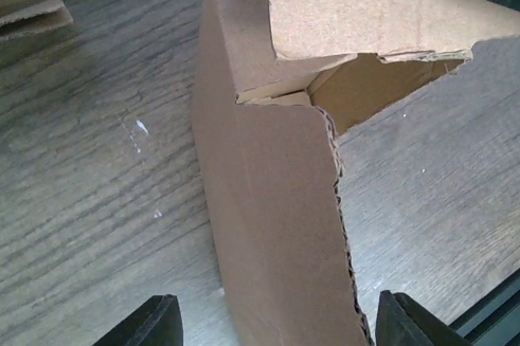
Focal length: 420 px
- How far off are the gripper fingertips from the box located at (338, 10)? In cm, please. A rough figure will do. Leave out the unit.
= 7
